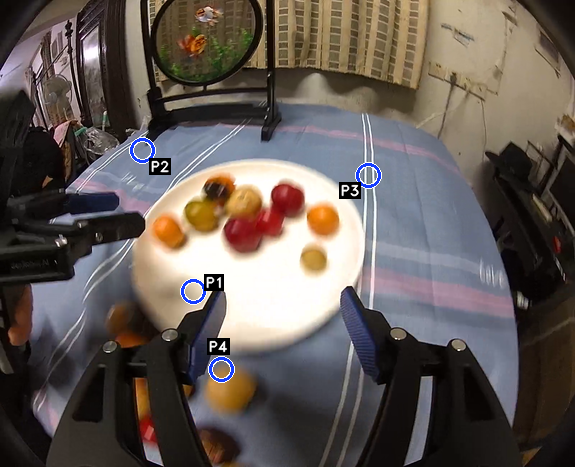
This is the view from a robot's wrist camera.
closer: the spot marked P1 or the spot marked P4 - the spot marked P4
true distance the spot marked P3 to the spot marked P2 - 0.527 m
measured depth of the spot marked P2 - 0.450 m
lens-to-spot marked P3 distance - 0.329 m
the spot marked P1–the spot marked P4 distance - 0.092 m
